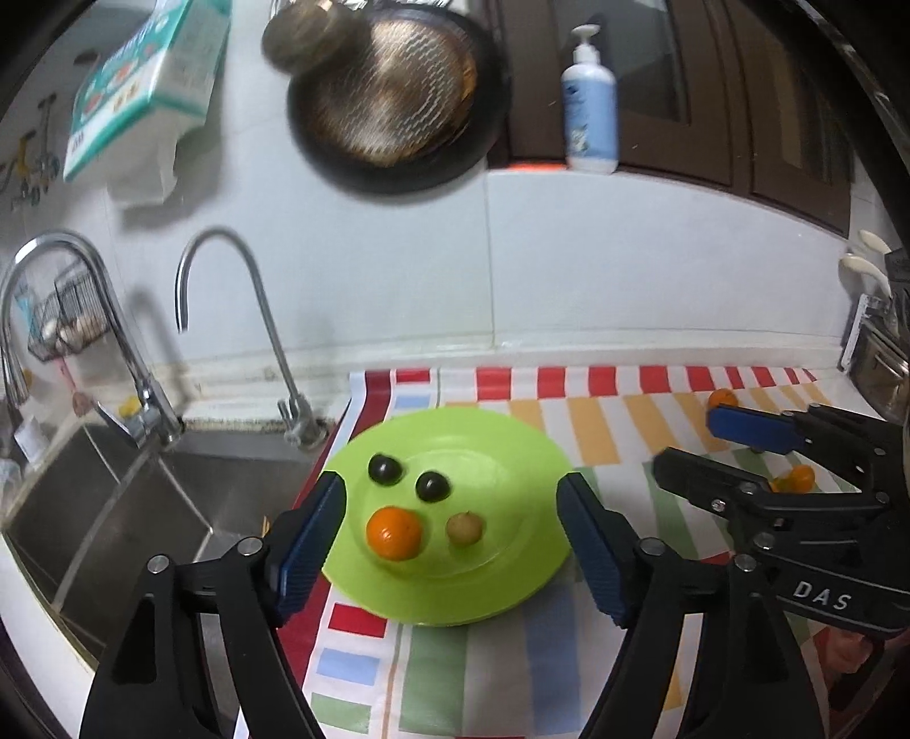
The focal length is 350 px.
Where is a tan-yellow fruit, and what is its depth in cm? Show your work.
Location: (465, 528)
Opposite edges: (447, 537), (483, 520)
Span in the image = √((483 - 447)² + (537 - 520)²) = 40 px
Actual span ≈ 2.9 cm
Distance = focal length · actual span / span in the image = 350 · 2.9 / 40 = 25.4 cm
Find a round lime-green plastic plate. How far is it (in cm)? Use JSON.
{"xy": [512, 592], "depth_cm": 19.6}
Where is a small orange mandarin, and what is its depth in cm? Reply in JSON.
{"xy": [394, 533], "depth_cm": 22.0}
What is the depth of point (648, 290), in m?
0.364
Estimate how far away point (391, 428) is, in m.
0.345
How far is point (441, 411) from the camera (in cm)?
35.9
